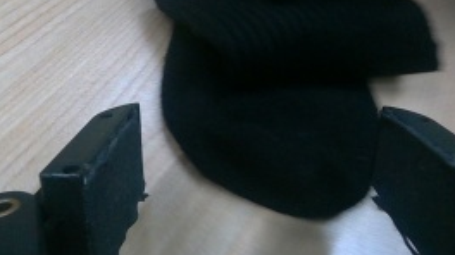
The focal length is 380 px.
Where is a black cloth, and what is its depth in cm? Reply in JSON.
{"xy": [273, 62], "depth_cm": 12.8}
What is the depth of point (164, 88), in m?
0.13
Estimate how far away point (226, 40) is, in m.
0.12
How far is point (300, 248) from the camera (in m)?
0.11
